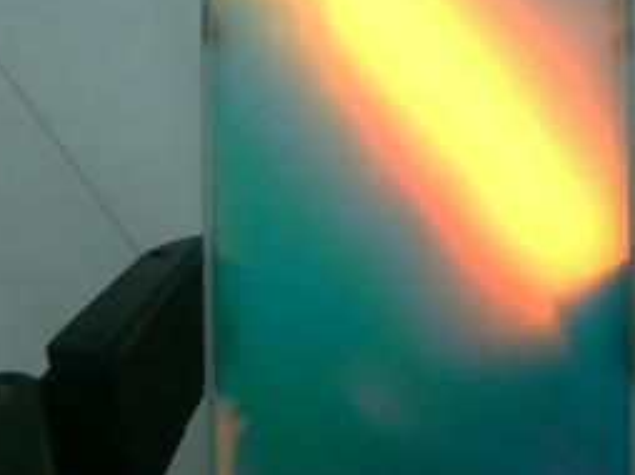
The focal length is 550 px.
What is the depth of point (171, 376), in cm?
7.4
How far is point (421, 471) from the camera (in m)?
0.078
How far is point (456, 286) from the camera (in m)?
0.080
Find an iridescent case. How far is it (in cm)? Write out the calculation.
Location: (423, 318)
Edge pixels: (206, 245), (633, 245)
Size in pixels = 633 - 206 = 427 px
Physical size ≈ 6.4 cm
Depth = focal length · physical size / size in pixels = 550 · 6.4 / 427 = 8.2 cm
